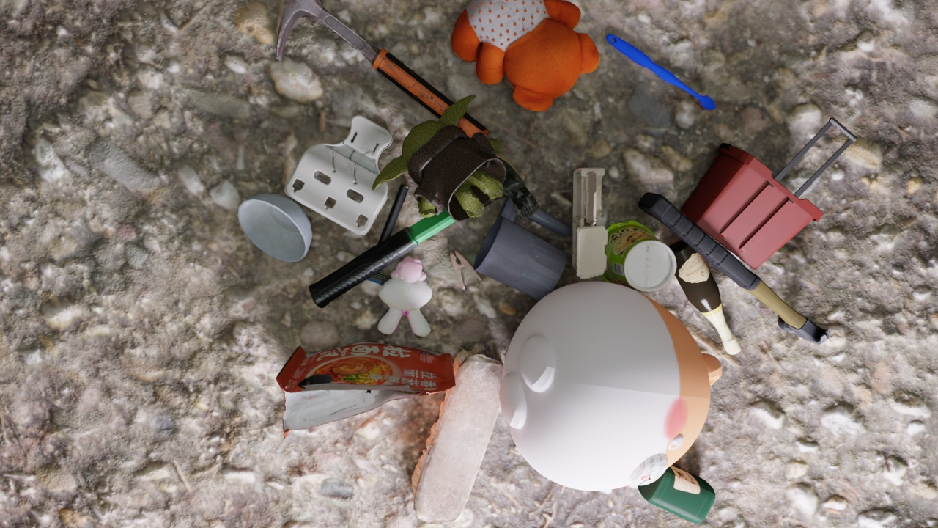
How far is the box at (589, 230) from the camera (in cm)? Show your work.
Edges: (589, 167), (589, 278)
Actual size across the line of sight: about 14.4 cm
Size in pixels = 278 - 167 = 111 px
Focal length: about 670 px
Distance from the camera = focal length * actual size / size in pixels = 670 * 14.4 / 111 = 86.9 cm
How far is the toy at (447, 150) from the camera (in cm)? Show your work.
Edges: (373, 187), (474, 95)
Actual size across the line of sight: about 17.5 cm
Size in pixels = sqrt((474 - 373)^2 + (187 - 95)^2) = 137 px
Distance from the camera = focal length * actual size / size in pixels = 670 * 17.5 / 137 = 85.6 cm
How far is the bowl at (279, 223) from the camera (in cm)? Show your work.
Edges: (241, 226), (311, 227)
Actual size across the line of sight: about 9.5 cm
Size in pixels = sqrt((311 - 241)^2 + (227 - 226)^2) = 70 px
Distance from the camera = focal length * actual size / size in pixels = 670 * 9.5 / 70 = 90.9 cm
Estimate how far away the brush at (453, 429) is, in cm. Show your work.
Edges: (489, 357), (427, 522)
Actual size across the line of sight: about 25.7 cm
Size in pixels = sqrt((489 - 427)^2 + (522 - 357)^2) = 176 px
Distance from the camera = focal length * actual size / size in pixels = 670 * 25.7 / 176 = 97.8 cm
